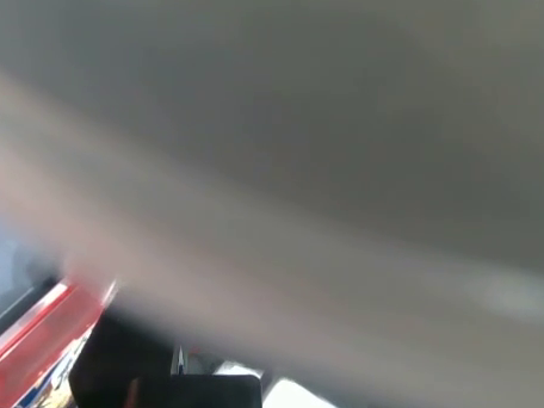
In camera coordinates, the spot at pixel x=10, y=257 has a depth of 7.8 inches.
Looking through the camera, the spot at pixel x=2, y=274 is about 7.6 inches away.
The distance from the camera to the spot at pixel x=12, y=285 comes out to 7.6 inches.
Along the camera's viewing axis, the spot at pixel x=66, y=310 is 7.9 inches out.
